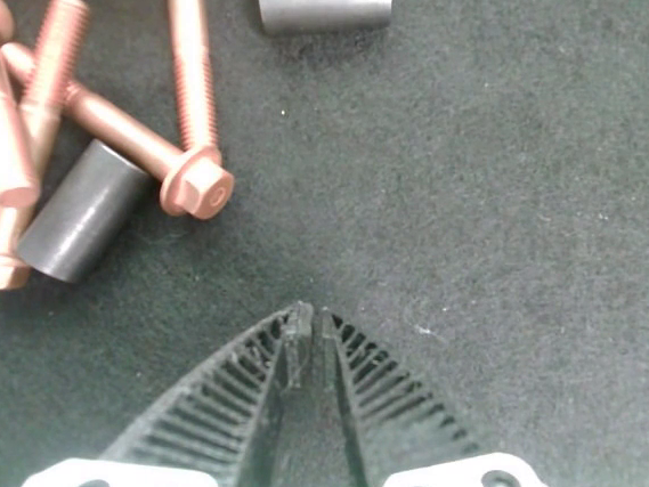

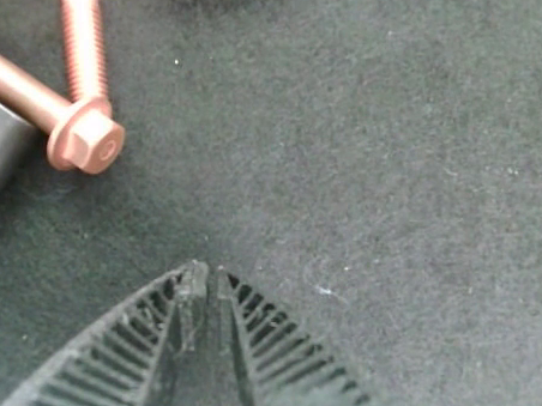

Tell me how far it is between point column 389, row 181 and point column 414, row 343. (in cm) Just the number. 4.9
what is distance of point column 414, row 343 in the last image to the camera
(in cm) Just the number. 16.8
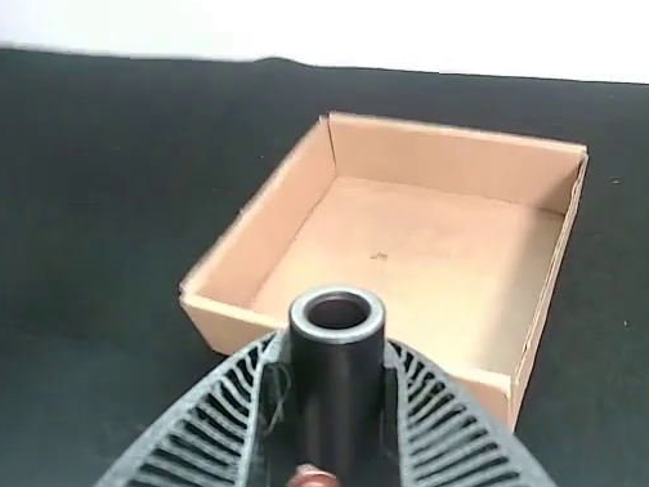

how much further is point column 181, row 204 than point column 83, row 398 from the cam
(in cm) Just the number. 9.4
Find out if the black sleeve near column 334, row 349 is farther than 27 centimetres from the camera no
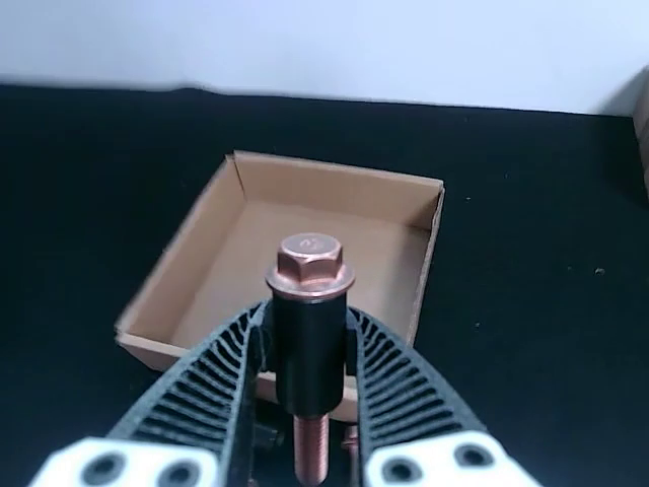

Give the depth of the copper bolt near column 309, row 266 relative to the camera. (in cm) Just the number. 11.4
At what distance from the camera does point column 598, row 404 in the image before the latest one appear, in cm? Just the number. 24.5
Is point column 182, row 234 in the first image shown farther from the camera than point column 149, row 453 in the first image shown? yes
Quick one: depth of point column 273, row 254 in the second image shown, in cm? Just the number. 16.8
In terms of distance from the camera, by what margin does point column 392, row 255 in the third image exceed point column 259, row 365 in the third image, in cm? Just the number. 21.4
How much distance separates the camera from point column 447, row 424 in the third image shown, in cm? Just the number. 10.2
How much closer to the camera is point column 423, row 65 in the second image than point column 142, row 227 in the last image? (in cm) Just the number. 19.2
